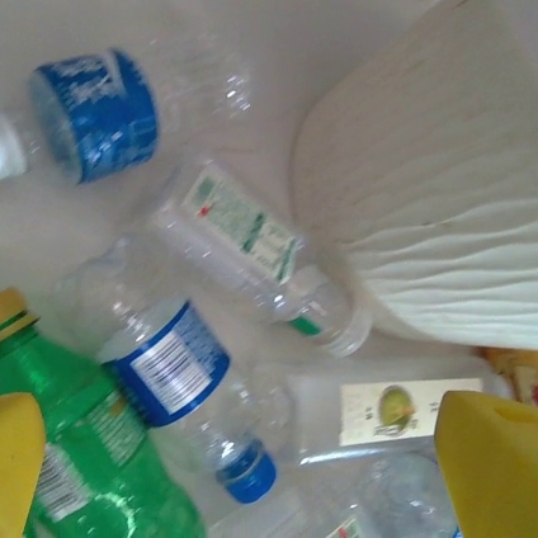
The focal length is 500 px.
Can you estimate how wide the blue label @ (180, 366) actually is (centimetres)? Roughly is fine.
About 5 centimetres.
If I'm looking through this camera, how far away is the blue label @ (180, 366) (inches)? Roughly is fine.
About 9 inches.
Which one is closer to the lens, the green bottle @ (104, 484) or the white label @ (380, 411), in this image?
The green bottle.
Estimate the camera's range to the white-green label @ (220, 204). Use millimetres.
About 261 millimetres.
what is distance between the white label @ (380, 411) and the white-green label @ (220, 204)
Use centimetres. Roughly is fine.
About 15 centimetres.
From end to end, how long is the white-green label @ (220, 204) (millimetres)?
About 71 millimetres.
